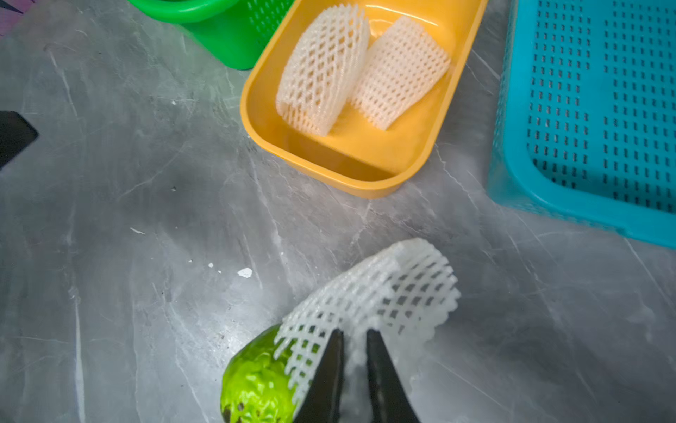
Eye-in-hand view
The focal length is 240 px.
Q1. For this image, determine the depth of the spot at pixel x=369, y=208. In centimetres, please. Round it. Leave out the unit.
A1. 23

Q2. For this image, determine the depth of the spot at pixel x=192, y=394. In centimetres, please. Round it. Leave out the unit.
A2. 20

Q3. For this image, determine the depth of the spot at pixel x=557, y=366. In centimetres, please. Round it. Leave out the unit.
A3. 19

